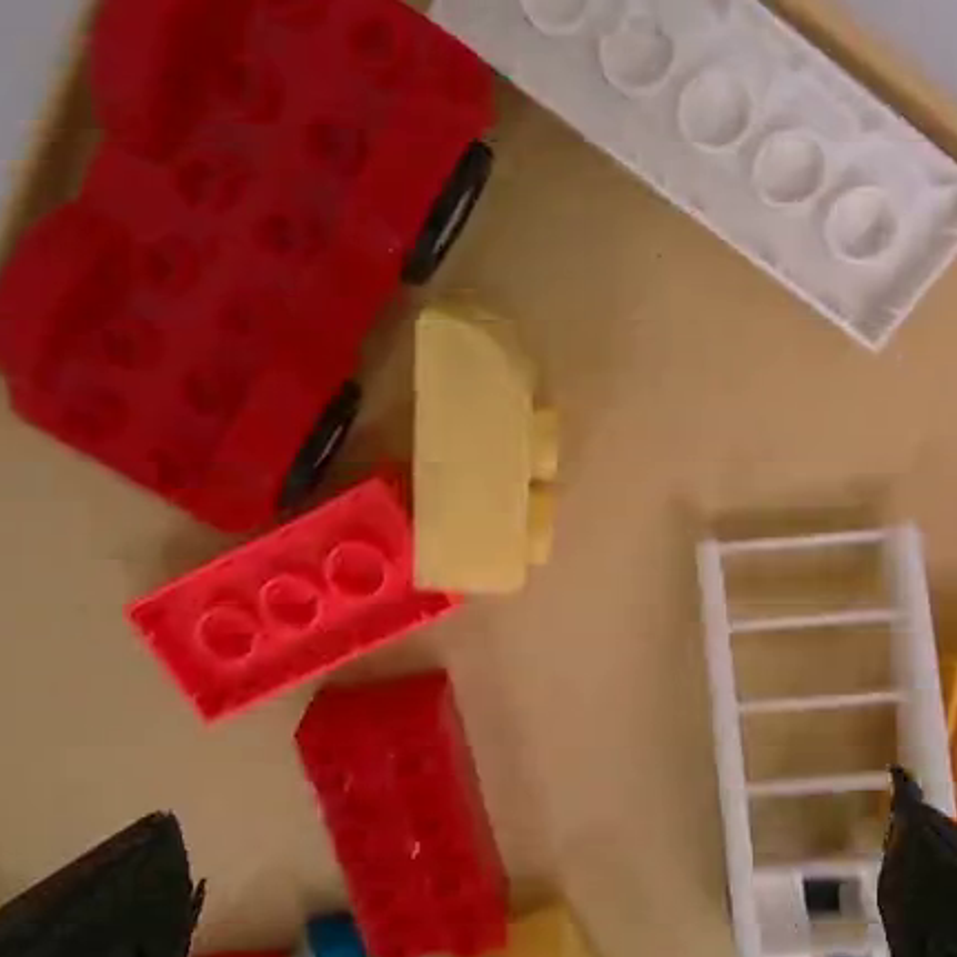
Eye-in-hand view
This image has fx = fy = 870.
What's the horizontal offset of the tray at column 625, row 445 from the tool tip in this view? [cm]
right: 2 cm
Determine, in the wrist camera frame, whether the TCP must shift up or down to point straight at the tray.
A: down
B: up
B: up
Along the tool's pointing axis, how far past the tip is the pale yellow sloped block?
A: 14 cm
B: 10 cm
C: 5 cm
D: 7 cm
D: 7 cm
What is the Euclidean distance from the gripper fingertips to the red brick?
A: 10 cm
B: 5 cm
A: 10 cm
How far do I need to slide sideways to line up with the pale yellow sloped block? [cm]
left: 1 cm
